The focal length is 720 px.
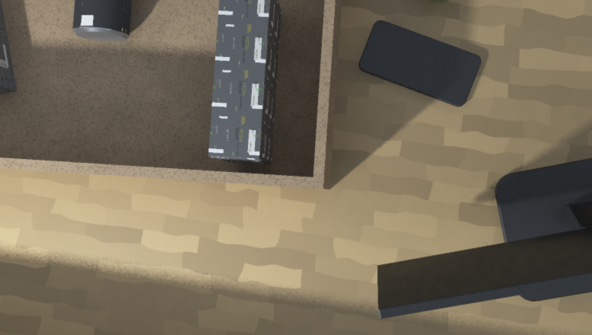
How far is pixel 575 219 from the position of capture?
886 millimetres

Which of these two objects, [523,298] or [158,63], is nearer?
[523,298]

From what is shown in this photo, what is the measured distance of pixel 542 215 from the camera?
931mm

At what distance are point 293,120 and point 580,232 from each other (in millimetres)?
392

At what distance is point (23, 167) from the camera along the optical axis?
896 mm

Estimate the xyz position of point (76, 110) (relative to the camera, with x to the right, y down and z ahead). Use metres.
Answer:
(-0.308, -0.080, 1.014)

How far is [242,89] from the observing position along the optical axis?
2.742 feet

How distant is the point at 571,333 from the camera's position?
930mm

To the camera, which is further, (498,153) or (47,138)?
(47,138)

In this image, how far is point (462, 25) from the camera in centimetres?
96.2

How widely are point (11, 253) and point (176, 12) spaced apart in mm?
412

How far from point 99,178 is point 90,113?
0.304 ft

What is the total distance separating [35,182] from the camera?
40.12 inches

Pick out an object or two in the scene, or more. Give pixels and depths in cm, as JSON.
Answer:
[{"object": "box", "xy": [245, 76], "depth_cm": 83.6}, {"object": "phone", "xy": [419, 63], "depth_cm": 95.8}]

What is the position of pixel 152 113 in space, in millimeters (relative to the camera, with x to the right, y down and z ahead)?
(-199, -75, 1001)

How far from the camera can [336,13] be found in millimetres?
898

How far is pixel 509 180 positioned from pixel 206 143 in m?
0.409
